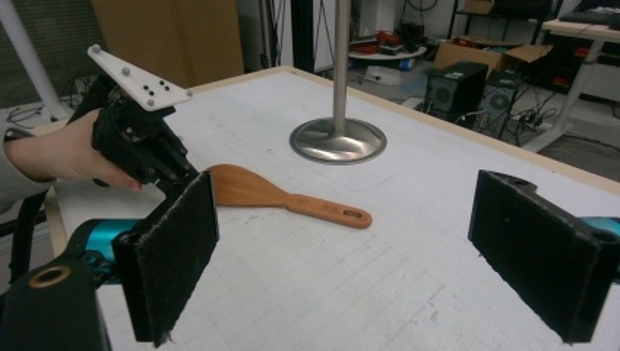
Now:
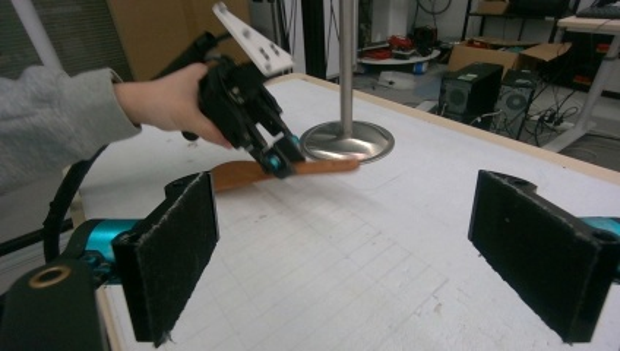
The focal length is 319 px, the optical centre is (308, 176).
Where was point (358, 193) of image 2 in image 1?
[352, 194]
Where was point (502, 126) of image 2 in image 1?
[485, 125]
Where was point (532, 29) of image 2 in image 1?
[516, 30]
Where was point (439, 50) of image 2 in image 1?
[425, 47]
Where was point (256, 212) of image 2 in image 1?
[246, 213]
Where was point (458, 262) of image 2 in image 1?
[453, 268]
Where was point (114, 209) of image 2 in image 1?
[94, 207]
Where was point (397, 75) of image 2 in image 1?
[383, 70]
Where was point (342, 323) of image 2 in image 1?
[338, 332]
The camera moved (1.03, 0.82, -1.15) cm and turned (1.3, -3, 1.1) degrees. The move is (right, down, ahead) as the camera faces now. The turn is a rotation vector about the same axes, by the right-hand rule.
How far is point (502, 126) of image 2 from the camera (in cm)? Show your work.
Match in image 1: (485, 125)
Lens distortion: small
Corrected for the turn = (485, 125) rotated by (-1.3, 3, -1.1) degrees = (506, 127)
Disparity in x = 506 − 502 = 4 px, too small to triangulate
Depth ≈ 164.1 cm
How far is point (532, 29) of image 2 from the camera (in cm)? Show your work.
Match in image 1: (516, 30)
Lens distortion: small
Corrected for the turn = (516, 30) rotated by (-1.3, 3, -1.1) degrees = (535, 29)
Disparity in x = 535 − 532 = 3 px, too small to triangulate
Depth ≈ 277.3 cm
